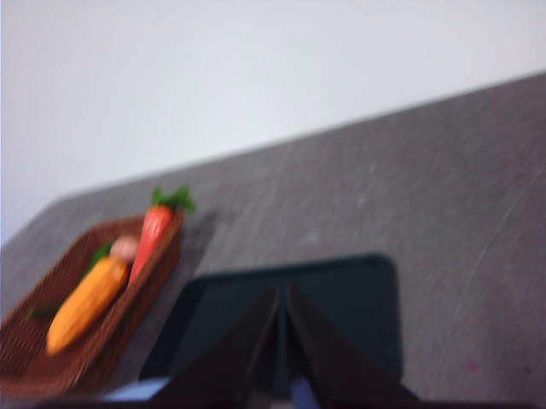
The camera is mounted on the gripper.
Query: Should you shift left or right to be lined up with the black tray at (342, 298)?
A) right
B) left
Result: A
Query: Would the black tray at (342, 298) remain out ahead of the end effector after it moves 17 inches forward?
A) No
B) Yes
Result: A
